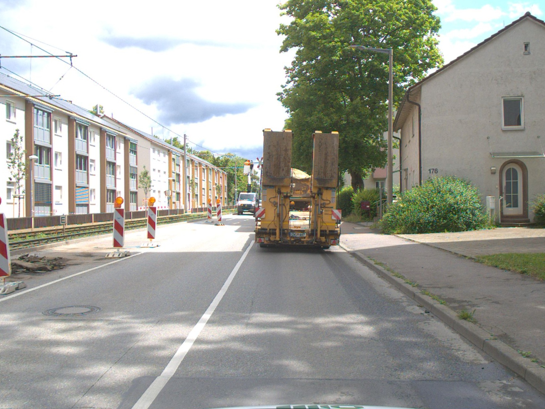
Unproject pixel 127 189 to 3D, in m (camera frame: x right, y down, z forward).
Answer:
(-15.81, -1.54, 60.81)

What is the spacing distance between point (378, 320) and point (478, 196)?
17.1m

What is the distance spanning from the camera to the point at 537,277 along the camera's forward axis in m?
9.63

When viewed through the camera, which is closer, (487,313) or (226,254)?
(487,313)

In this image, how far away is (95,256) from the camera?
1520 centimetres

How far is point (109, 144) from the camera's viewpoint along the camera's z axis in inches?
2188

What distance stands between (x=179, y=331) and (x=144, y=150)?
66.5 metres

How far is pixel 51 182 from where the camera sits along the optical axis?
42.6 m

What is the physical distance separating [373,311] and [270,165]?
27.4ft

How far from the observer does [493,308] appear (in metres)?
7.23

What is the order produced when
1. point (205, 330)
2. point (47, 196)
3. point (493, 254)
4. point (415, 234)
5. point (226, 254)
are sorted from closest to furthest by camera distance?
point (205, 330), point (493, 254), point (226, 254), point (415, 234), point (47, 196)

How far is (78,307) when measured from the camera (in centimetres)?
811

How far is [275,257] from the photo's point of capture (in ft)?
49.3

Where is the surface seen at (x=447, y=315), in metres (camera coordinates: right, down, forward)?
(2.34, 1.41, 7.31)

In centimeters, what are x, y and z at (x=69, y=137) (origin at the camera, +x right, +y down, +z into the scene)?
(-1709, -536, 4689)

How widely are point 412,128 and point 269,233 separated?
16.1m

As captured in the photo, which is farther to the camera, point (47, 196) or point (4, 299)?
point (47, 196)

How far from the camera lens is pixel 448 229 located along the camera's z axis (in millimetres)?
21902

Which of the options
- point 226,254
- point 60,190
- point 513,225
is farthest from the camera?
point 60,190

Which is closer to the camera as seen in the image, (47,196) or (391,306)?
(391,306)

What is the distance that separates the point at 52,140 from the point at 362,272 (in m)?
36.7

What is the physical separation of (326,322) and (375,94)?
3793 cm

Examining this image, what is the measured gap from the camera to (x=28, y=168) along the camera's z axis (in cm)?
3425
